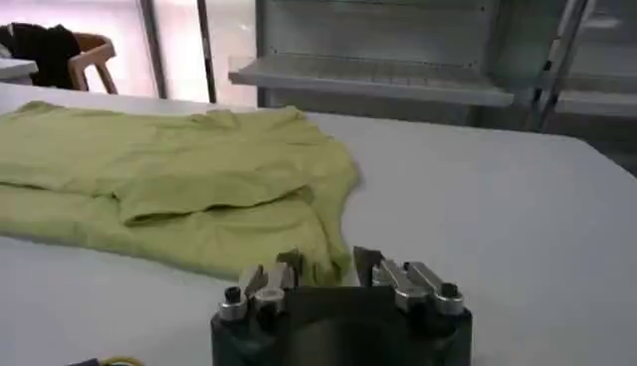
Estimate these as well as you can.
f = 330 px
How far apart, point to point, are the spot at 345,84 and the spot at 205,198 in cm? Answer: 83.9
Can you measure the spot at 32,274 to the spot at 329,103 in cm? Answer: 131.3
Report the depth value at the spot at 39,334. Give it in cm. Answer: 18.4
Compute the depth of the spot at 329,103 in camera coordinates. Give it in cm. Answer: 144.0
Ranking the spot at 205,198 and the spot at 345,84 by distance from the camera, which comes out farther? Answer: spot at 345,84
